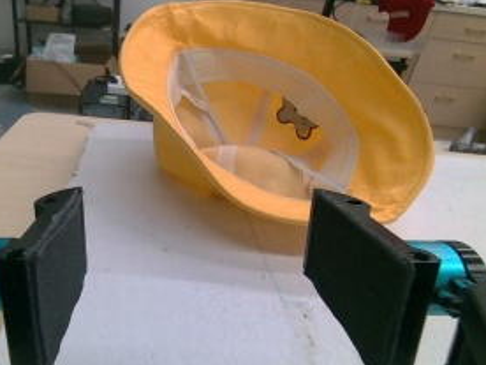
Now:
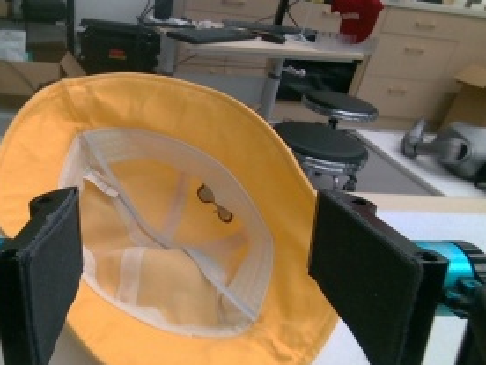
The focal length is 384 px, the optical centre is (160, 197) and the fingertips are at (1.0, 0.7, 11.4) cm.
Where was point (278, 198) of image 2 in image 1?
[364, 94]
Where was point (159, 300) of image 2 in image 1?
[253, 183]
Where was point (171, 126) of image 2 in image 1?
[261, 44]
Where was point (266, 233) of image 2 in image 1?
[351, 131]
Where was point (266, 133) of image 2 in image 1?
[353, 40]
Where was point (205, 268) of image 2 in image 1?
[293, 161]
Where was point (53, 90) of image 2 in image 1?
[160, 11]
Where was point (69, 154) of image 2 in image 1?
[171, 66]
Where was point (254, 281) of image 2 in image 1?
[340, 168]
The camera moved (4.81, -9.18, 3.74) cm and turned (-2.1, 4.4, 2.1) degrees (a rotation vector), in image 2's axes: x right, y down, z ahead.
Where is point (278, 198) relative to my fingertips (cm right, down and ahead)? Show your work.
In image 1: (364, 94)
Lens distortion: small
With the camera's turn undone = (364, 94) rotated by (2.1, -4.4, -2.1) degrees = (326, 76)
Parallax in y = 76 - 198 = -122 px
Pixels from centre = 76 - 197 = -121 px
Depth = (focal length * move down - pixels from centre * move ahead) / parallax = (384 * (-9.18) - (-121) * 3.74) / (-122) = (-3525.12 - (-452.54)) / (-122) = -3072.58 / (-122) = 25.2 cm
Right of the camera = (x - centre x) * depth / focal length = (278 - 160) * 25.2 / 384 = 7.7 cm
Down from the camera = (y - centre y) * depth / focal length = (198 - 197) * 25.2 / 384 = 0.1 cm
From the fingertips = (right, down, depth) - fingertips = (7.7, 0.1, 25.2) - (1.0, 0.7, 11.4) = (6.7, -0.6, 13.8) cm
Would the fingertips close on that exact spot? no
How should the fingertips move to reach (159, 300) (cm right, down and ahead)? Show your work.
In image 1: (253, 183)
Lens distortion: small
With the camera's turn undone = (253, 183) rotated by (2.1, -4.4, -2.1) degrees = (222, 166)
Parallax in y = 166 - 300 = -134 px
Pixels from centre = 166 - 197 = -31 px
Depth = (focal length * move down - pixels from centre * move ahead) / parallax = (384 * (-9.18) - (-31) * 3.74) / (-134) = (-3525.12 - (-115.94)) / (-134) = -3409.18 / (-134) = 25.4 cm
Right of the camera = (x - centre x) * depth / focal length = (159 - 160) * 25.4 / 384 = -0.1 cm
Down from the camera = (y - centre y) * depth / focal length = (300 - 197) * 25.4 / 384 = 6.8 cm
From the fingertips = (right, down, depth) - fingertips = (-0.1, 6.8, 25.4) - (1.0, 0.7, 11.4) = (-1.1, 6.1, 14.0) cm
Would the fingertips close on that exact spot? no
